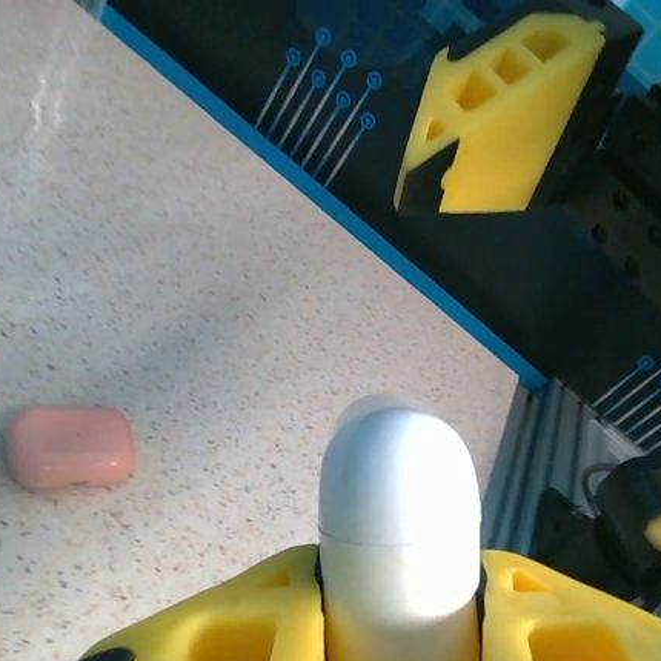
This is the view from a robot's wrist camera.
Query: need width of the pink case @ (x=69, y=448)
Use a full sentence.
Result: The pink case @ (x=69, y=448) is roughly 4.2cm across.
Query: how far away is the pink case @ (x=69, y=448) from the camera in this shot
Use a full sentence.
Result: The depth at the pink case @ (x=69, y=448) is 29.6cm.
